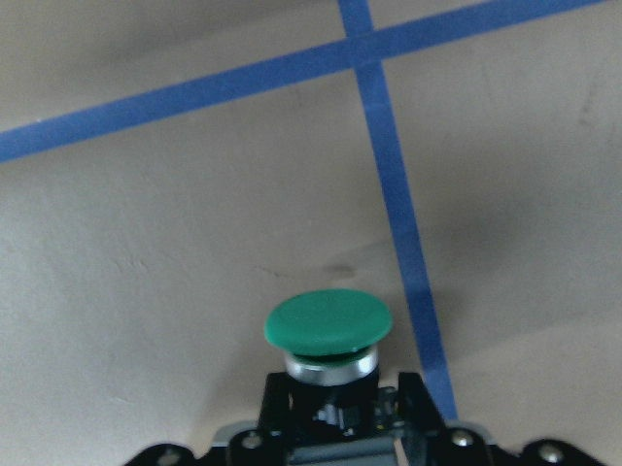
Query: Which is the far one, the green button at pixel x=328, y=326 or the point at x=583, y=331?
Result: point at x=583, y=331
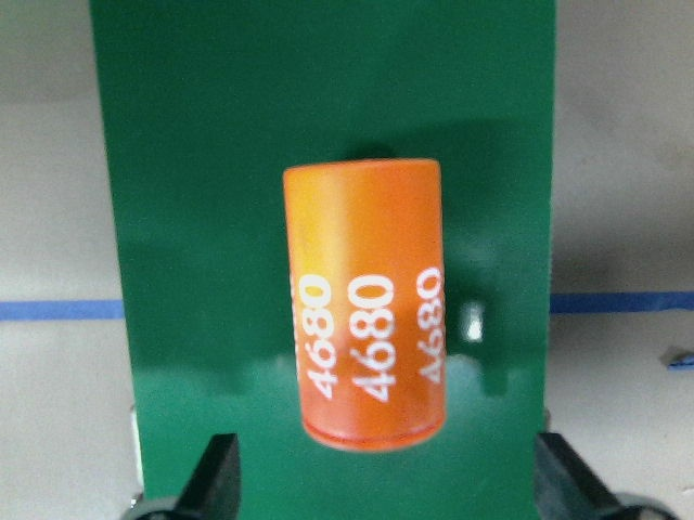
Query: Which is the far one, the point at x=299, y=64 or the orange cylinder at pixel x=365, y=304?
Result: point at x=299, y=64
